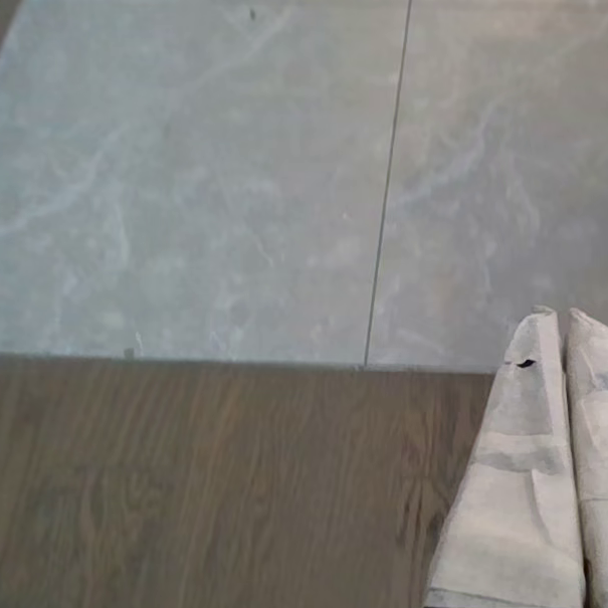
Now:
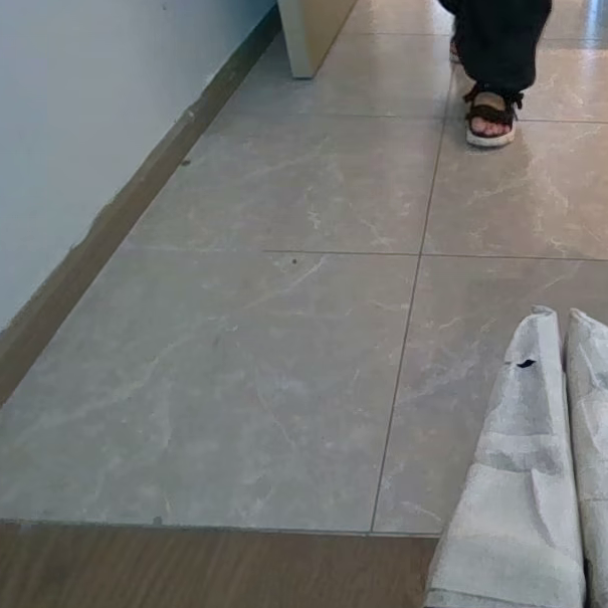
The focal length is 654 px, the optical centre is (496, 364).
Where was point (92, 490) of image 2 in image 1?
[51, 318]
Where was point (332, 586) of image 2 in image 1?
[326, 426]
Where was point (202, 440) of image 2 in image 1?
[166, 256]
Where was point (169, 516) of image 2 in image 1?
[141, 347]
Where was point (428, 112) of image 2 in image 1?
out of view
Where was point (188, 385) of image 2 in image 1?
[141, 186]
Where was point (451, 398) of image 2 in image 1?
[452, 201]
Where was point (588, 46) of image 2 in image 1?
out of view
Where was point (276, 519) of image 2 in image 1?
[260, 350]
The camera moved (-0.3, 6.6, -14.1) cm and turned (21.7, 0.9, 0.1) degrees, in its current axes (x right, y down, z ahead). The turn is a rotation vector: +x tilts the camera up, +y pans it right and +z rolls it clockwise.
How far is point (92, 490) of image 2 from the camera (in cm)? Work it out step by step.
Match in image 1: (51, 318)
Lens distortion: small
Corrected for the turn = (51, 318) rotated by (-21.7, -0.9, -0.1) degrees = (14, 574)
Disparity in y = 574 − 490 = 84 px
Pixels from centre = 574 − 364 = 210 px
Depth = (focal length × move down − pixels from centre × move ahead) / disparity = (654 × 6.6 − 210 × (-14.1)) / 84 = (4316.4 − (-2961)) / 84 = 7277.4 / 84 = 86.6 cm
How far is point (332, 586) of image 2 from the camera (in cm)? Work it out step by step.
Match in image 1: (326, 426)
Lens distortion: small
Corrected for the turn = (326, 426) rotated by (-21.7, -0.9, -0.1) degrees = (294, 700)
Disparity in y = 700 − 586 = 114 px
Pixels from centre = 700 − 364 = 336 px
Depth = (focal length × move down − pixels from centre × move ahead) / disparity = (654 × 6.6 − 336 × (-14.1)) / 114 = (4316.4 − (-4737.6)) / 114 = 9054 / 114 = 79.4 cm
